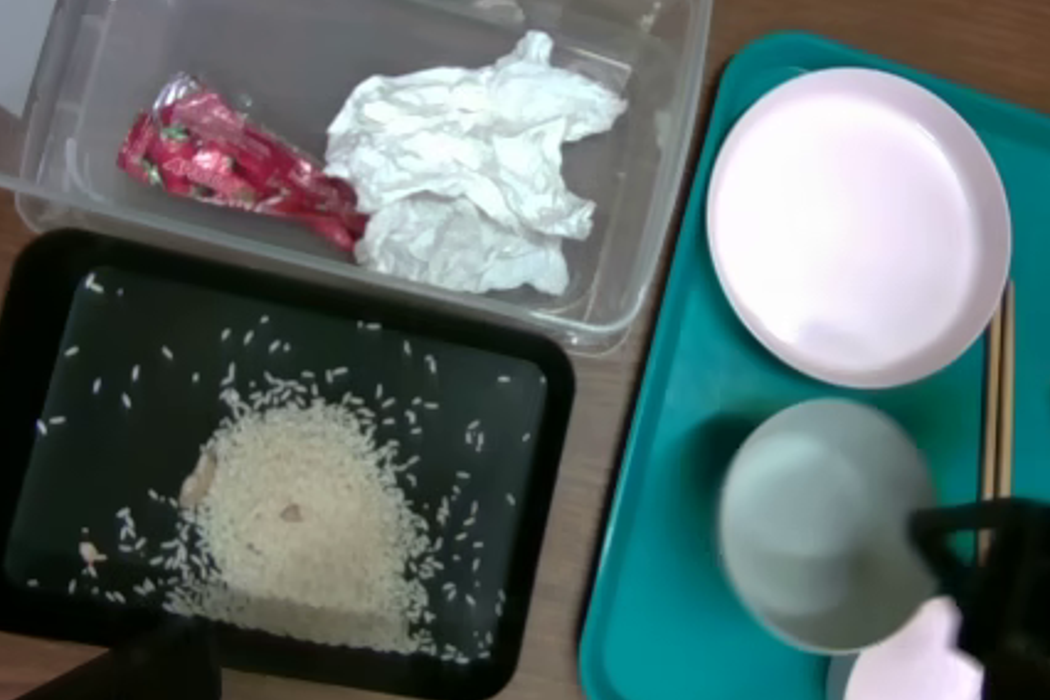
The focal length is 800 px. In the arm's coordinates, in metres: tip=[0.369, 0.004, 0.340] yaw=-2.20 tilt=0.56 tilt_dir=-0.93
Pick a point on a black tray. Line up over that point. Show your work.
Black tray: pixel (50, 474)
Where the gripper would land: (482, 493)
Offset right in the picture ≈ -0.215 m
Offset up in the picture ≈ 0.009 m
Picture right, in the arm's axes = (cos(yaw), sin(yaw)) = (cos(-2.20), sin(-2.20)) = (-0.589, -0.808)
Picture up, in the arm's axes = (-sin(yaw), cos(yaw)) = (0.808, -0.589)
Move = offset right · picture right + offset up · picture up = -0.215 · (-0.589, -0.808) + 0.009 · (0.808, -0.589) = (0.134, 0.168) m
Target = tip + move = (0.369, 0.004) + (0.134, 0.168) = (0.503, 0.172) m
Length of the move = √(0.134² + 0.168²) = 0.215 m
Lined up before moving (within 0.02 m)? 0.215 ≥ 0.02, so no
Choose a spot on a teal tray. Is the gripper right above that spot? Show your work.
Teal tray: pixel (703, 688)
Where the gripper would land: (482, 493)
Offset right in the picture ≈ 0.125 m
Offset up in the picture ≈ -0.109 m
Picture right, in the arm's axes = (cos(yaw), sin(yaw)) = (cos(-2.20), sin(-2.20)) = (-0.589, -0.808)
Picture up, in the arm's axes = (-sin(yaw), cos(yaw)) = (0.808, -0.589)
Move = offset right · picture right + offset up · picture up = 0.125 · (-0.589, -0.808) + (-0.109) · (0.808, -0.589) = (-0.162, -0.037) m
Target = tip + move = (0.369, 0.004) + (-0.162, -0.037) = (0.207, -0.033) m
Length of the move = √((-0.162)² + (-0.037)²) = 0.166 m
Lined up (within 0.02 m)? 0.166 ≥ 0.02, so no
